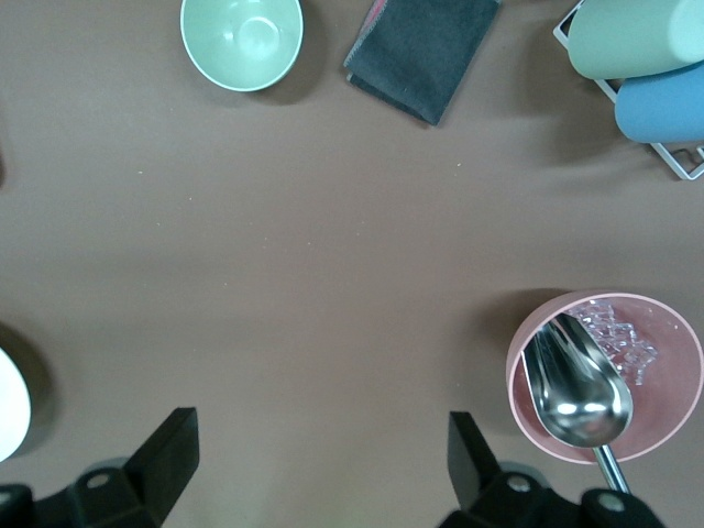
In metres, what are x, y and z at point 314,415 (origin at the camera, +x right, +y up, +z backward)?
(-0.055, -0.200, -0.569)

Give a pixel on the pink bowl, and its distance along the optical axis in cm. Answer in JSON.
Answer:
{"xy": [650, 419], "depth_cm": 47.6}

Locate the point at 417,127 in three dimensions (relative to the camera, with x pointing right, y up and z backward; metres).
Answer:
(0.070, 0.154, -0.473)

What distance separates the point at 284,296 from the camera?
529mm

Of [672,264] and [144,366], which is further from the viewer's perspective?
[144,366]

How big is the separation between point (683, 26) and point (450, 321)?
34.9cm

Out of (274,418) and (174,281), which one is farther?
(274,418)

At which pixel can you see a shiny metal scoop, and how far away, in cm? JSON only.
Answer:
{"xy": [579, 389], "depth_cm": 45.4}

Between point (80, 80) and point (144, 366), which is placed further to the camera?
point (144, 366)

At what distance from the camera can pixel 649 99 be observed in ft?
1.214

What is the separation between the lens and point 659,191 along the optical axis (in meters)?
0.477

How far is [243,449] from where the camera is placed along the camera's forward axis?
587 millimetres

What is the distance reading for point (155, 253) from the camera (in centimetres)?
52.4

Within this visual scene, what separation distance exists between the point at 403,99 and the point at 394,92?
12 mm

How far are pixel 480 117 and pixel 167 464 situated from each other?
0.452 metres

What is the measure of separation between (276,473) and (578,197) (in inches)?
20.90

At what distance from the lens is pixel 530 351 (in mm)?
472

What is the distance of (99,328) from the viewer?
553mm

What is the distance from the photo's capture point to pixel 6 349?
0.568 m
